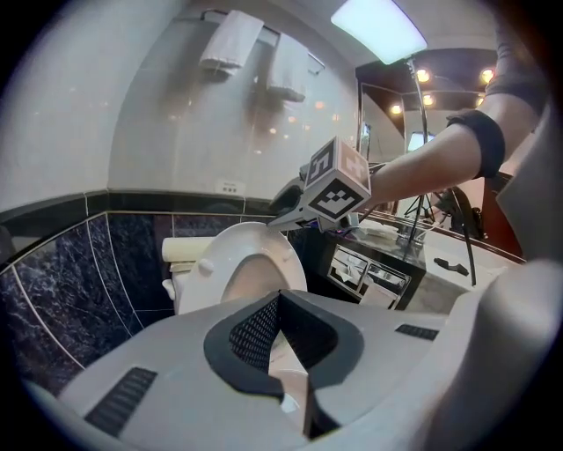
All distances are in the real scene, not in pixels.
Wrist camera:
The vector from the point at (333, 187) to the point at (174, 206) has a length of 43.5 centimeters.
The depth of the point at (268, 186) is 50.7 centimeters.
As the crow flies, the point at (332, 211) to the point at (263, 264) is 21.5 centimeters.
